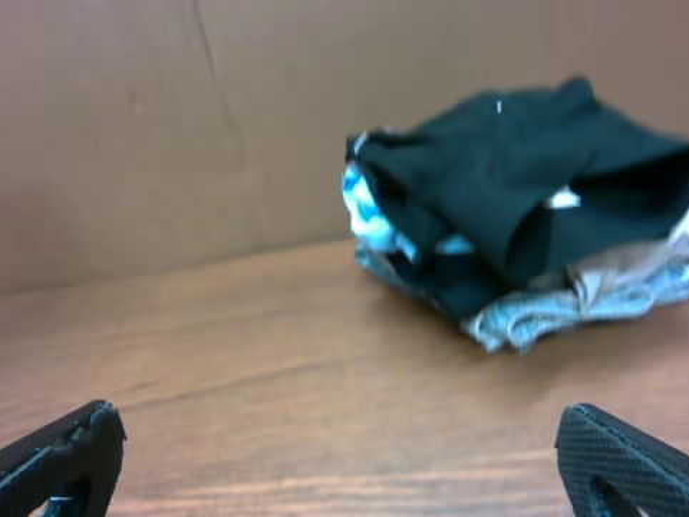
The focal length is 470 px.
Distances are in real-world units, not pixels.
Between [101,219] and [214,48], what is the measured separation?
279mm

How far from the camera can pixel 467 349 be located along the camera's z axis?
0.391 meters

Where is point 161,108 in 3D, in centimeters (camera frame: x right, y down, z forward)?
(-21.8, -17.8, 54.8)

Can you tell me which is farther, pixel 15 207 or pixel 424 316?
pixel 15 207

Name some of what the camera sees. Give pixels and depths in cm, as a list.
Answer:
- brown cardboard wall [99, 129]: 55.8 cm

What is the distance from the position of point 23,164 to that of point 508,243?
0.590m

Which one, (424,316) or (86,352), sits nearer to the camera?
(424,316)

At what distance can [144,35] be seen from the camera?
0.506 metres

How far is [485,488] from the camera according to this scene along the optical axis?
27.6cm

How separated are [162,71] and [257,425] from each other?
0.408 m

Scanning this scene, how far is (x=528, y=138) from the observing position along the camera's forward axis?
1.154 ft

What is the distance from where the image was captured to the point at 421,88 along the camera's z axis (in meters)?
0.549

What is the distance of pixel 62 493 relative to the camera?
0.078m

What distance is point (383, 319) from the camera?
45.3cm

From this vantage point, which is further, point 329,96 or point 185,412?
point 329,96

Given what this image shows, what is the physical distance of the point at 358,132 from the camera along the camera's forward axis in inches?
22.60

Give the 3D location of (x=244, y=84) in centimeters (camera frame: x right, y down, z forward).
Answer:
(-11.6, -20.3, 53.9)

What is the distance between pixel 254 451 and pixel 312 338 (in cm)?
13.4
